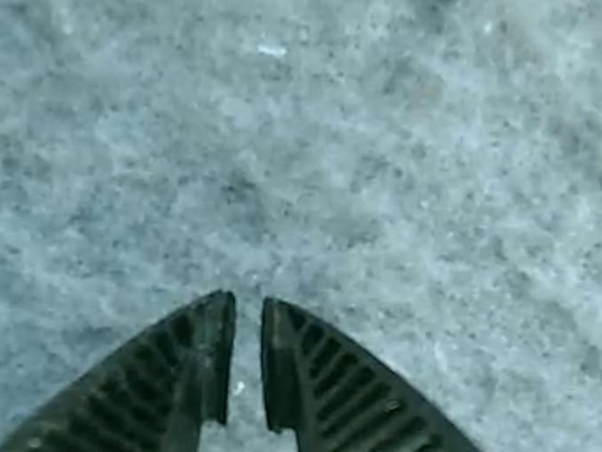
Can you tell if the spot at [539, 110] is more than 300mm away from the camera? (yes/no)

No

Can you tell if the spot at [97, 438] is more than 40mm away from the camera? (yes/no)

Yes

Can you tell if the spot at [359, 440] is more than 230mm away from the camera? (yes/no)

No

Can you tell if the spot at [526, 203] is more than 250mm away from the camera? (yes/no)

No

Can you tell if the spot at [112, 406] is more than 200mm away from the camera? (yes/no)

No

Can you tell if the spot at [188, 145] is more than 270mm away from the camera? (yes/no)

No

